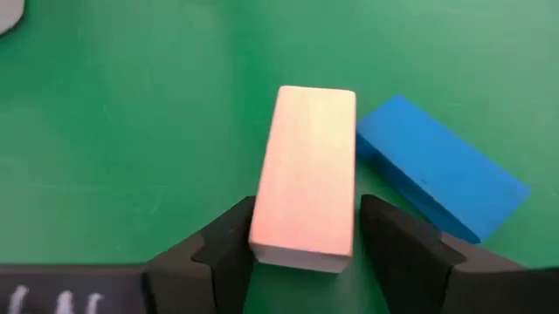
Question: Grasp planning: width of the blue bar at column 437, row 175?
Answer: approx. 0.031 m

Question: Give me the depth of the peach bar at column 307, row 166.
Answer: approx. 0.089 m

